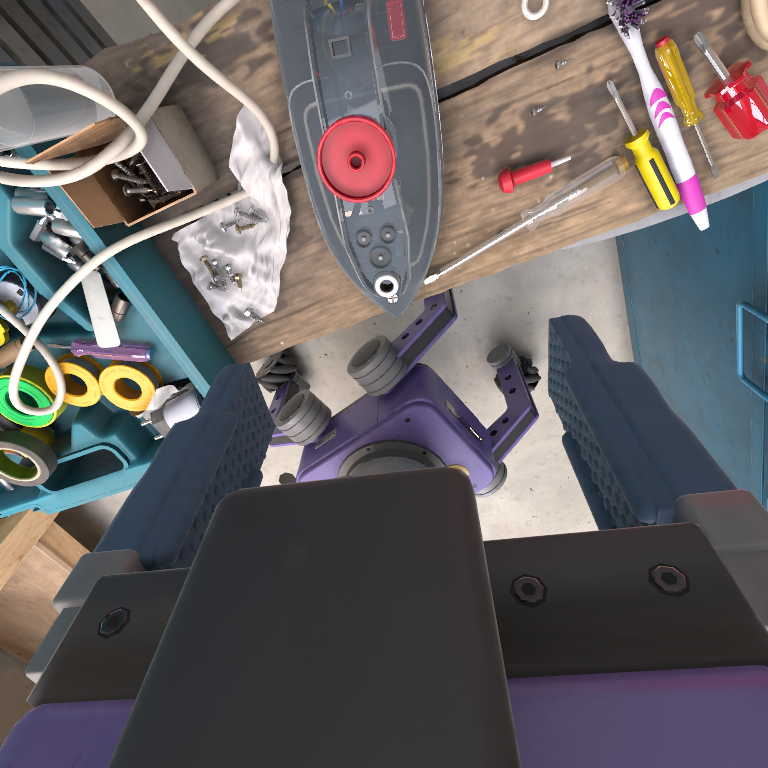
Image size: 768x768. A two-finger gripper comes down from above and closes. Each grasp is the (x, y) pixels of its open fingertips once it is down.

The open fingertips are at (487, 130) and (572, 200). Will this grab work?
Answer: No

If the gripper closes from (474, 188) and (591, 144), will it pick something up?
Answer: Yes

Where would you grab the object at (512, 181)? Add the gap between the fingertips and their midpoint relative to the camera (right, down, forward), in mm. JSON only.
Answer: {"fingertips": [[491, 207], [565, 130]], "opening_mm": 66, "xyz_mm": [101, -151, 337]}

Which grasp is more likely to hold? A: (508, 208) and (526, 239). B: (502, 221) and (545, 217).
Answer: A

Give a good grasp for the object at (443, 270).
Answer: [[517, 199], [529, 238]]

